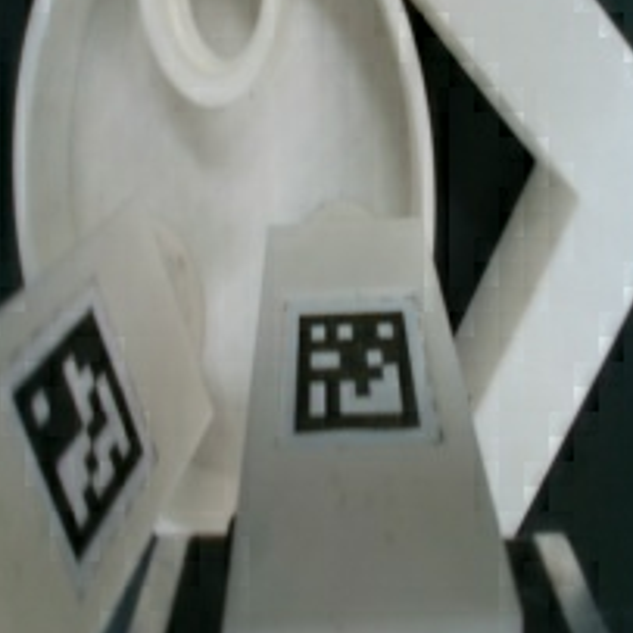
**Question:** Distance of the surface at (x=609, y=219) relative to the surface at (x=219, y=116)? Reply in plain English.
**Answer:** Around 0.101 metres.

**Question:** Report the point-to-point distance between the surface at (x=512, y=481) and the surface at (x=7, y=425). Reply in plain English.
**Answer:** Best guess: 0.114 metres.

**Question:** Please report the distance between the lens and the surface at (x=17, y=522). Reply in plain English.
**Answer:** About 0.096 metres.

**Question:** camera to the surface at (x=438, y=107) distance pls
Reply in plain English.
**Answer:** Looks like 0.138 metres.

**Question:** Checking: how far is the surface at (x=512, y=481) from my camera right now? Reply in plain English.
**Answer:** It's about 0.125 metres away.

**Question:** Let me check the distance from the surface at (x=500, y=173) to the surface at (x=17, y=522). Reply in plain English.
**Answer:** Roughly 0.126 metres in a straight line.

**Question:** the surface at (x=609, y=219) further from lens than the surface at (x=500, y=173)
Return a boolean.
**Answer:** False

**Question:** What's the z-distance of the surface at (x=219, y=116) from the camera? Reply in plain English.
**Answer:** 0.141 metres from the camera.

